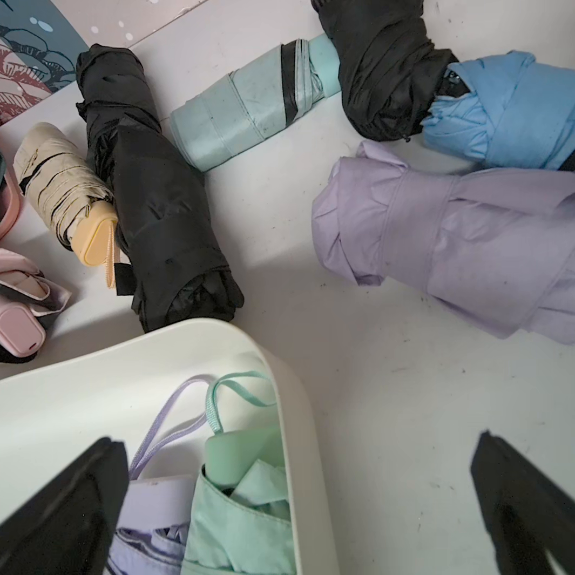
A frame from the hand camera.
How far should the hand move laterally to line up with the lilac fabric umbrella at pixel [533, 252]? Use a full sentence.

Compared with the fingertips, the lilac fabric umbrella at pixel [533, 252] sits off to the side by 11.1 centimetres to the right.

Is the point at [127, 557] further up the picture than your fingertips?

No.

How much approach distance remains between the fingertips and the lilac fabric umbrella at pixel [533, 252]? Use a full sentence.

Moving straight along its axis, the tool tip reaches the level of the lilac fabric umbrella at pixel [533, 252] after 9.0 centimetres.

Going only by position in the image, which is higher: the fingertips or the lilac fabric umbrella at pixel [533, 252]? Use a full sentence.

The lilac fabric umbrella at pixel [533, 252] is higher in the image.

